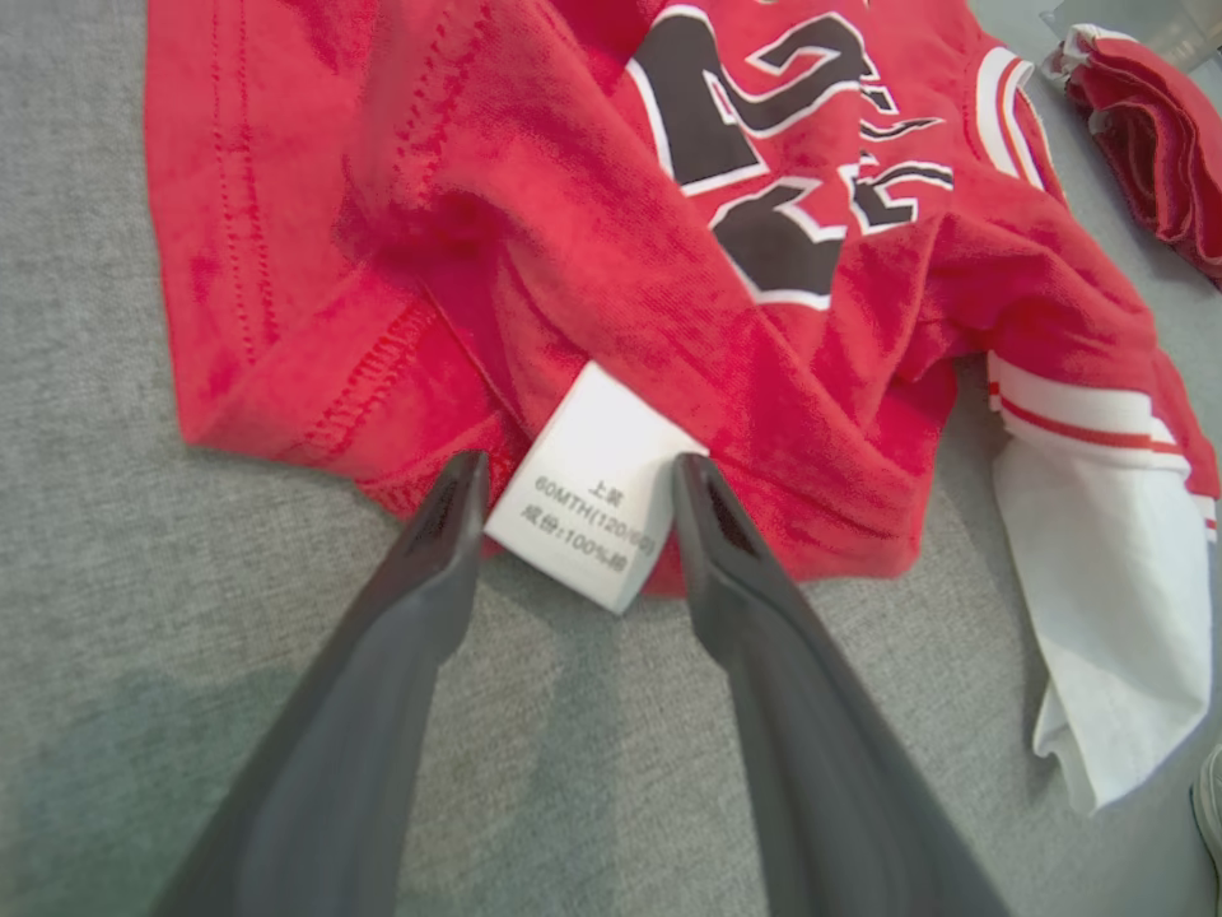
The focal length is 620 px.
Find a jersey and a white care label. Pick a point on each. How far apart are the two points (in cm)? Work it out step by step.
Jersey: at (567, 231), depth ≈ 9.9 cm
White care label: at (586, 489), depth ≈ 10.3 cm
Gap in the image plane ≈ 4.2 cm
Depth gap = 10.3 - 9.9 = 0.4 cm
Distance = sqrt(gap in the image plane^2 + depth gap^2) = sqrt(4.2^2 + 0.4^2) = 4.2 cm
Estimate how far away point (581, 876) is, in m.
0.10
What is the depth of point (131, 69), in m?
0.12
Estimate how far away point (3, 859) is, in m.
0.08
